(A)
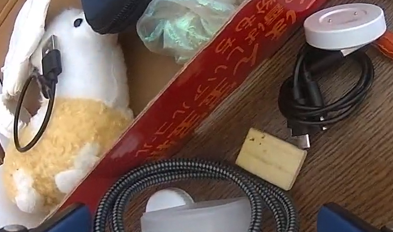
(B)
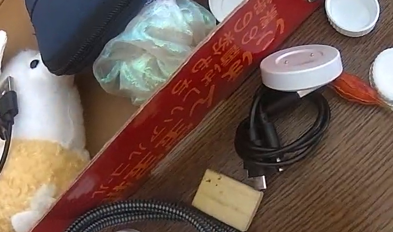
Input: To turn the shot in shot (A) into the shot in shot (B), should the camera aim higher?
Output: yes
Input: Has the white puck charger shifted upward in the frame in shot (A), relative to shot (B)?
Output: yes
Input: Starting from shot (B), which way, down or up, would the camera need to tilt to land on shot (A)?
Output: down
